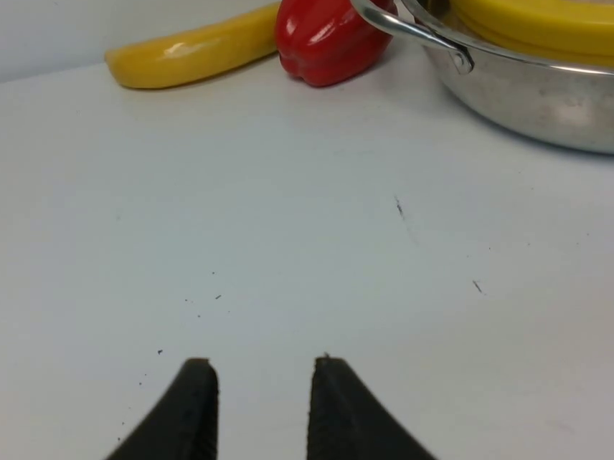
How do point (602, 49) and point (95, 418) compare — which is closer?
point (95, 418)

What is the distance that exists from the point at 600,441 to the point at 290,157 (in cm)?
23.0

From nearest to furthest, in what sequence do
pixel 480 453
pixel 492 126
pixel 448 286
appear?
pixel 480 453
pixel 448 286
pixel 492 126

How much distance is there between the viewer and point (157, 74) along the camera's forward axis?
46.9cm

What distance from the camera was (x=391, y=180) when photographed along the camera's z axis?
0.376 metres

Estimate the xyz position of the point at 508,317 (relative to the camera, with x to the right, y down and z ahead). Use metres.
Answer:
(0.088, 0.039, 0.293)

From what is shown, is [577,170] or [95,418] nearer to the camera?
[95,418]

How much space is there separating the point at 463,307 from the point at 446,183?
0.307ft

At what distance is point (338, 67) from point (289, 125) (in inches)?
2.08

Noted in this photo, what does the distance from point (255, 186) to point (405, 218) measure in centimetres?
9.2

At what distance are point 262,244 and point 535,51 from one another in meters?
0.172

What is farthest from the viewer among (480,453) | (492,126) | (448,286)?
(492,126)

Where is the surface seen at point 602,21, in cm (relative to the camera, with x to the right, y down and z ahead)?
(13.7, -9.8, 32.0)

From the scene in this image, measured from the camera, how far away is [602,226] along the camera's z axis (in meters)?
0.333

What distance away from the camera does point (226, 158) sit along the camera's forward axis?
16.11 inches

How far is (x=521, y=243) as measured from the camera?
32.8 centimetres

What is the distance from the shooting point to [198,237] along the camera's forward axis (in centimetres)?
35.3

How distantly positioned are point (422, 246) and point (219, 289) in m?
0.104

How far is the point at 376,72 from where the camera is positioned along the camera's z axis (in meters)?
0.476

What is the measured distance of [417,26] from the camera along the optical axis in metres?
0.357

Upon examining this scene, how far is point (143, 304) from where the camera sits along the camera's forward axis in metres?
0.317

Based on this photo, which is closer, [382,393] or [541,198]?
[382,393]

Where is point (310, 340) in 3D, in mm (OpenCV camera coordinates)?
(2, 50, 292)
